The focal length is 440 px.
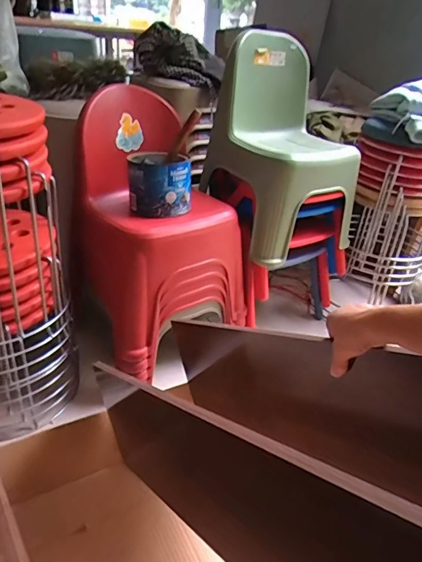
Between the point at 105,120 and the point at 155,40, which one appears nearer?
the point at 105,120

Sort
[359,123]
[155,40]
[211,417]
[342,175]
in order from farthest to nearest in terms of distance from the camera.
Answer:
[359,123]
[155,40]
[342,175]
[211,417]

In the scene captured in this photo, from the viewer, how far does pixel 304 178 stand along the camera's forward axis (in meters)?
1.064

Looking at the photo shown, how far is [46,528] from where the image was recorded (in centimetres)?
83.7

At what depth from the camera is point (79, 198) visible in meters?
1.157

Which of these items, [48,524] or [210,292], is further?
[210,292]

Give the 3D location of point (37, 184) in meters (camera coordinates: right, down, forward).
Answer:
(-0.331, -0.185, 0.834)

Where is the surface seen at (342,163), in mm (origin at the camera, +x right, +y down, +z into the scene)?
(357, -318, 1181)

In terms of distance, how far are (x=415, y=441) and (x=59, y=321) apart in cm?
77.9

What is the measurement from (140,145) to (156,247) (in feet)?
1.189

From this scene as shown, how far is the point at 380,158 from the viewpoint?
1.287 meters

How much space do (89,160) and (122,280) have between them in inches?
13.08

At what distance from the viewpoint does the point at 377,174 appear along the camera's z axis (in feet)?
4.304

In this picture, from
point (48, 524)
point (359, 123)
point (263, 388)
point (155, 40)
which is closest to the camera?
point (48, 524)

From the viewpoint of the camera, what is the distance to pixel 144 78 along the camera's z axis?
142.0 centimetres

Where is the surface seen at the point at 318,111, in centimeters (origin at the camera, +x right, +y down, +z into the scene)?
(38.5, -60.8, 155.9)

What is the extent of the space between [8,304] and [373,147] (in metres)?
1.078

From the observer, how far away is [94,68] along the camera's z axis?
125.4cm

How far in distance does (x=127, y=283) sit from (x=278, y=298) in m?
0.785

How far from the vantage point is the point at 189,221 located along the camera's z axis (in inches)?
41.29

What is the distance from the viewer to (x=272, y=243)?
46.25 inches

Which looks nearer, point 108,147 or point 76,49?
point 108,147

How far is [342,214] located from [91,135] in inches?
29.30
